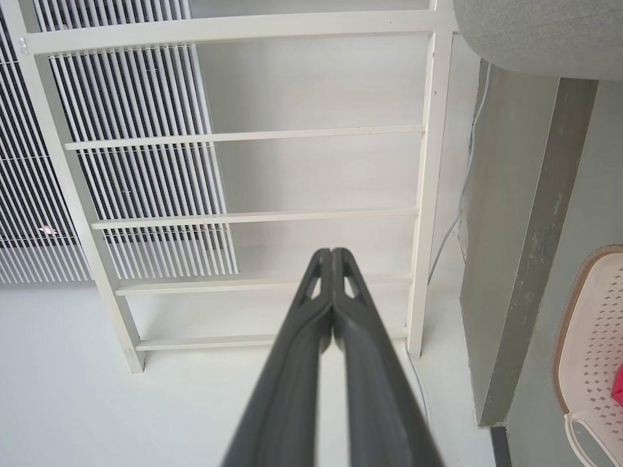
Input: From this vantage point, how far off is pixel (190, 72)?
Output: 26.8 in
Input: Which one is farther, camera-wise: pixel (100, 62) or the basket at (588, 336)?
Output: Pixel (100, 62)
Input: For this image, determine the depth of pixel (439, 324).
Output: 38.9 in
